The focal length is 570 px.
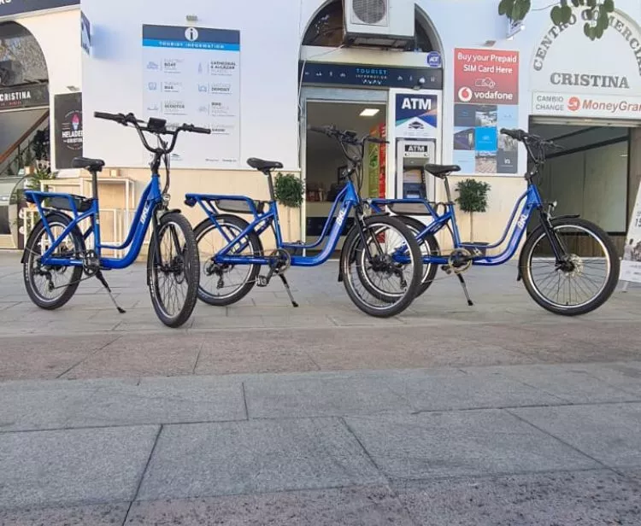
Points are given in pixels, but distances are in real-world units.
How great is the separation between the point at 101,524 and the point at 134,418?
0.90m

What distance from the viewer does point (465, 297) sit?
650cm

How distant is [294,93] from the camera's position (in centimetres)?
1017

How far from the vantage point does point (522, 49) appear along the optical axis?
10.6m

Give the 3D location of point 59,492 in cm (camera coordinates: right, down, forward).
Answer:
(-88, 78, 192)

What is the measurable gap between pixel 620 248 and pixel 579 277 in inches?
353

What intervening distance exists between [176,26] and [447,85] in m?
4.95

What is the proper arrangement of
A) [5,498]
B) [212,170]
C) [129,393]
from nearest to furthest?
1. [5,498]
2. [129,393]
3. [212,170]

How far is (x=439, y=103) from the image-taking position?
10586 mm

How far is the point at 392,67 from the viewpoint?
1053 centimetres

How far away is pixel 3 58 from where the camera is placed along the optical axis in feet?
38.7

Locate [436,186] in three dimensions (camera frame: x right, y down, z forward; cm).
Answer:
(221, -146, 1084)

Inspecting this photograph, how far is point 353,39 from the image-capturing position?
32.9 ft

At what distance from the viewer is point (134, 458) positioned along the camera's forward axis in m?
2.17

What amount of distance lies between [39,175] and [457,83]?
26.9 ft

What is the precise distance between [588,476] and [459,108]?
9.42 metres

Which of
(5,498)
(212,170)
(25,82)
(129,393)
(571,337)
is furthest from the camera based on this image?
(25,82)

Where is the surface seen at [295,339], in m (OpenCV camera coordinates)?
(-0.19, 0.58, 4.29)

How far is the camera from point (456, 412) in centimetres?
271

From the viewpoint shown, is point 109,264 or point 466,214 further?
point 466,214

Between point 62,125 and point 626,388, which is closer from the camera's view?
point 626,388

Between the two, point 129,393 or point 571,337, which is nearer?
point 129,393

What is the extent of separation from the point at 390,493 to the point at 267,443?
0.61 metres
